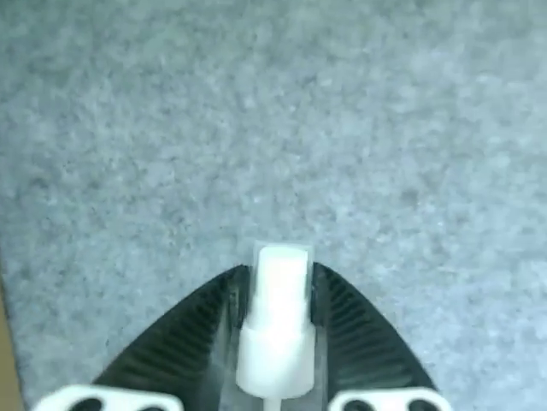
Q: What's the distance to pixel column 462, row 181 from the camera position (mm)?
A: Pixel column 462, row 181 sits 123 mm from the camera.
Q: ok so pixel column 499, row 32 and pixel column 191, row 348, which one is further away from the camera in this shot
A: Of the two, pixel column 499, row 32 and pixel column 191, row 348, the farther is pixel column 499, row 32.
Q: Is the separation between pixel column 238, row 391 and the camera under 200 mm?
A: Yep.
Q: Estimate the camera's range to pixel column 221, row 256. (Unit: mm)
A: Measured from the camera, pixel column 221, row 256 is 125 mm away.
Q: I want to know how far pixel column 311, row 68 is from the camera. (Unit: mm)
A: Measured from the camera, pixel column 311, row 68 is 123 mm away.
